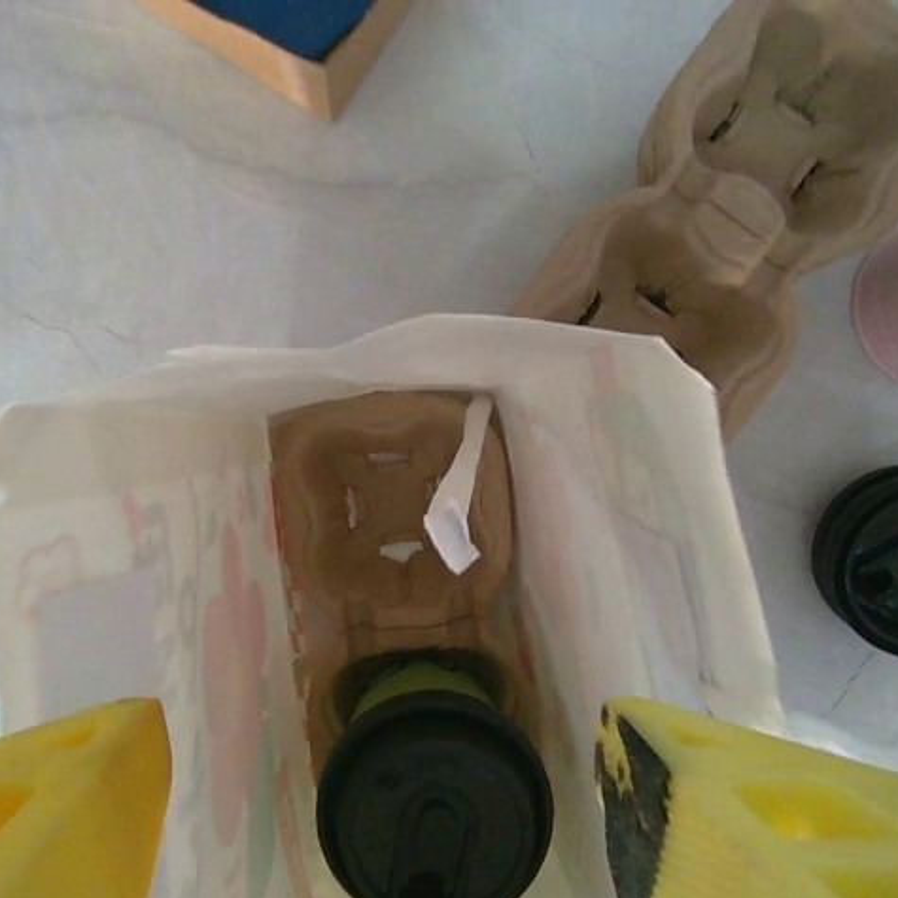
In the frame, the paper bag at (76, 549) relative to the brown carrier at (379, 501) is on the left.
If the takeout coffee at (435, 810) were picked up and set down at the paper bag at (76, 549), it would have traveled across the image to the left.
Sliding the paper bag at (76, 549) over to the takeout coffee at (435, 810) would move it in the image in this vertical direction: down.
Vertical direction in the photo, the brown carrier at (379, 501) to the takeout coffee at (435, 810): down.
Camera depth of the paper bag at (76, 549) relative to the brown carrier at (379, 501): closer.
